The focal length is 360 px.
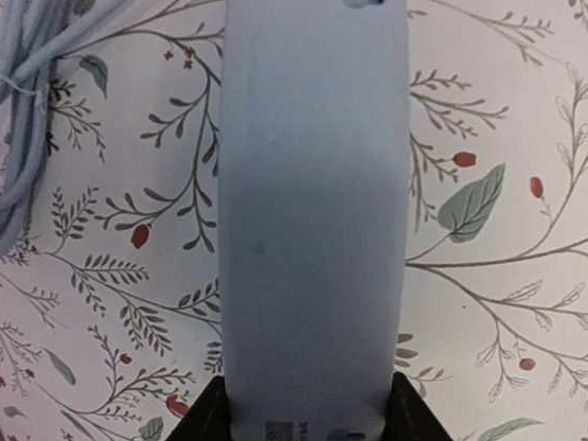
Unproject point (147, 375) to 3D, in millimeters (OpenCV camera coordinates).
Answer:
(-68, 72, 148)

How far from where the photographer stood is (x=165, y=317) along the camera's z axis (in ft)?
0.47

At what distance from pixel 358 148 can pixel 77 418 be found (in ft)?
0.69

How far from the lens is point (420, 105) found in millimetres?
117

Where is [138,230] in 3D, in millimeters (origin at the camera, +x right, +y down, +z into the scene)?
(-64, 4, 141)

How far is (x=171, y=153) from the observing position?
13.5 centimetres

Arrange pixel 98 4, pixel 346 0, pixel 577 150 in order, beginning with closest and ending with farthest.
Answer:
pixel 346 0
pixel 577 150
pixel 98 4

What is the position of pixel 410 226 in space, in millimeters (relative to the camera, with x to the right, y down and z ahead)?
(41, 2, 122)

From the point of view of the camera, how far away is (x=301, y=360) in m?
0.08

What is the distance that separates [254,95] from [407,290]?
0.294ft

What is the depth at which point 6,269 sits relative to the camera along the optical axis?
0.16 metres

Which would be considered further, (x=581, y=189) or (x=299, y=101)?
(x=581, y=189)

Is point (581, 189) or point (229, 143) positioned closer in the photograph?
point (229, 143)

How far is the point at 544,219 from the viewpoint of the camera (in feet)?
0.37

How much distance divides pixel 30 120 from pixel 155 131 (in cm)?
7.2

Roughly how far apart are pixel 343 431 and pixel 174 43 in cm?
14.8

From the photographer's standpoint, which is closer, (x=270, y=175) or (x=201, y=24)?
(x=270, y=175)

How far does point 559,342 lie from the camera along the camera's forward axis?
0.378 feet

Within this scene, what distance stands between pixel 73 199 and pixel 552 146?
202 millimetres

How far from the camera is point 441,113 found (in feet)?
0.38

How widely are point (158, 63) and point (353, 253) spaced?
115 millimetres

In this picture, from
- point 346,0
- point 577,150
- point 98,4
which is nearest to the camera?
point 346,0

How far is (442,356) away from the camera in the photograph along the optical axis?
12.5cm
